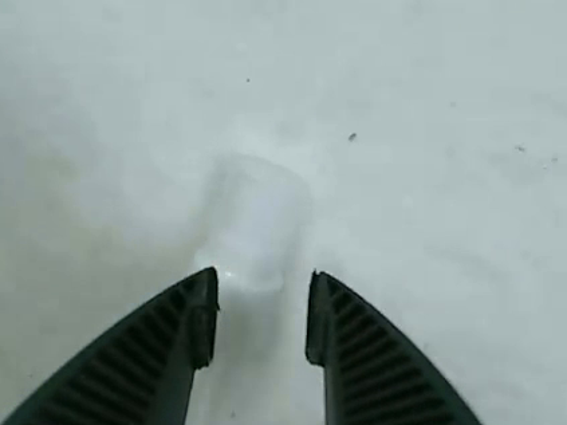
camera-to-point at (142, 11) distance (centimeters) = 14
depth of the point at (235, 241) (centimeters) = 15
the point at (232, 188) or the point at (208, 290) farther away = point at (232, 188)
